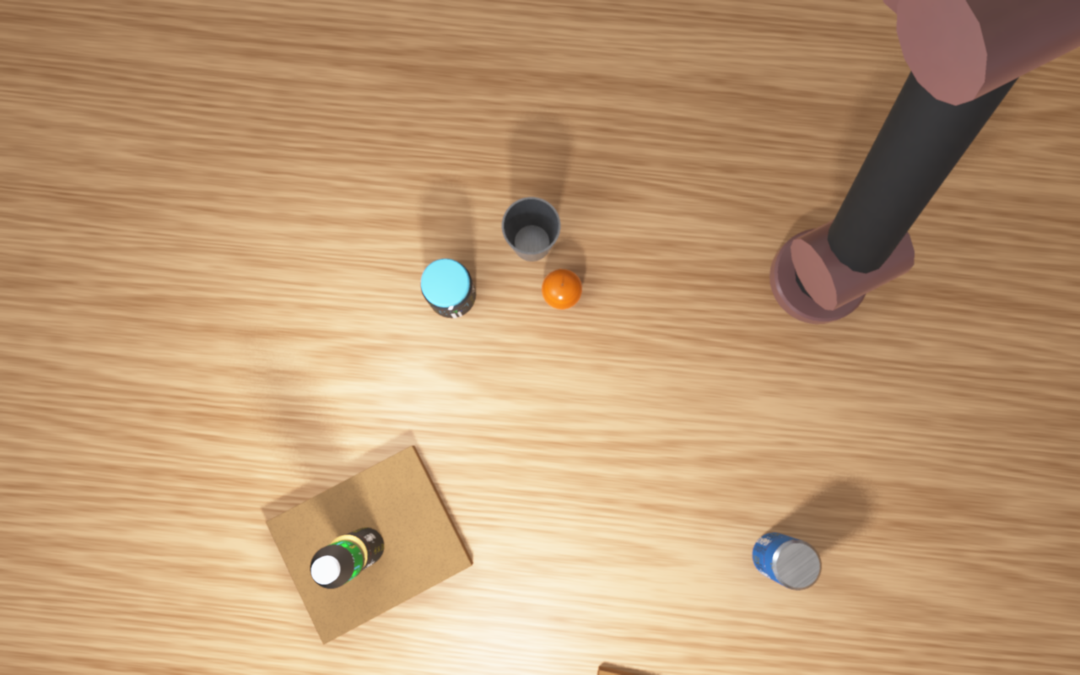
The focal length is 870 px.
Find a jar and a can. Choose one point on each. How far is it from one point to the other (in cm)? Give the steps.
Jar: pixel (448, 288), depth ≈ 123.4 cm
Can: pixel (787, 560), depth ≈ 116.4 cm
Gap across the image ≈ 58.7 cm
Depth gap = 123.4 - 116.4 = 7.0 cm
Distance = √(gap across the image² + depth gap²) = √(58.7² + 7.0²) = 59.1 cm
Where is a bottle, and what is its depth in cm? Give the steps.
Position in the image: (337, 564)
Edges: (328, 545), (346, 581)
Apparent size = √((346 - 328)² + (581 - 545)²) = 40 px
Physical size ≈ 4.8 cm
Distance = focal length × physical size / apparent size = 870 × 4.8 / 40 = 104.4 cm
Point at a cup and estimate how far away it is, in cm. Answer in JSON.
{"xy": [531, 228], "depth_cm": 134.7}
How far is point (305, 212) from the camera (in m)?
1.35
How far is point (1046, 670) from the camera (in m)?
1.26
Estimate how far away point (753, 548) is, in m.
1.28
